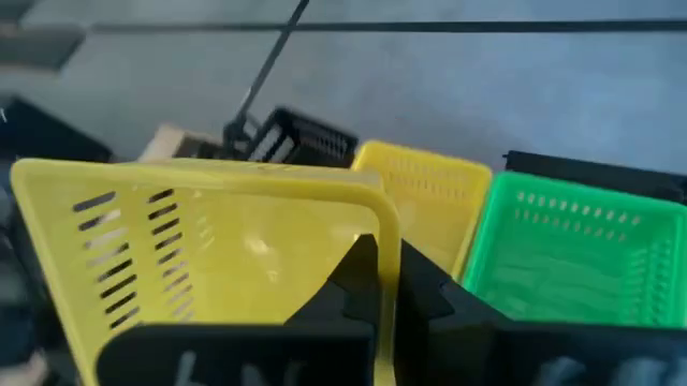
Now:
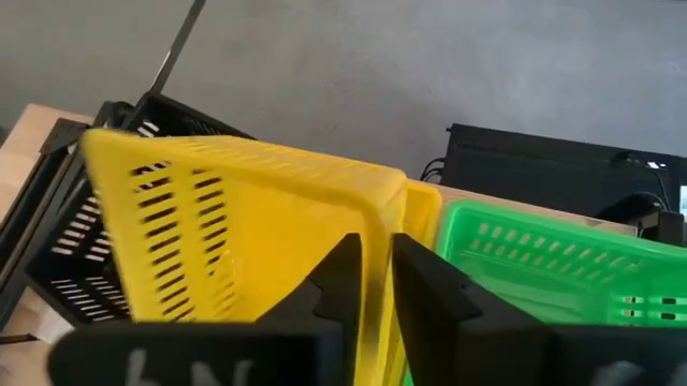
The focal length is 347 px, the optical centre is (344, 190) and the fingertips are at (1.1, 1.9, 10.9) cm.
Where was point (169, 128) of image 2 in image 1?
[291, 135]
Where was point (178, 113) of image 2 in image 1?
[301, 122]
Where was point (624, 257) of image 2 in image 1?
[643, 216]
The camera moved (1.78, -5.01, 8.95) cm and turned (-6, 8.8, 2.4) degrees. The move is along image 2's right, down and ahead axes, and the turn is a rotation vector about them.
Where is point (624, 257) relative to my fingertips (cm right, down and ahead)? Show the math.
Match in image 1: (643, 216)
Lens distortion: small
Corrected for the turn = (643, 216) rotated by (6, -8.8, -2.4) degrees = (560, 169)
Disparity in y = 169 - 257 = -88 px
Pixels from centre = 169 - 190 = -21 px
Depth = (focal length * move down - pixels from centre * move ahead) / disparity = (347 * (-5.01) - (-21) * 8.95) / (-88) = (-1738.47 - (-187.95)) / (-88) = -1550.52 / (-88) = 17.6 cm
Right of the camera ≈ 14.4 cm
Down from the camera ≈ 3.5 cm
Offset = (right, down, depth) - fingertips = (14.4, 3.5, 17.6) - (1.1, 1.9, 10.9) = (13.3, 1.6, 6.7) cm
If I closed now, would that point be between the fingertips? no
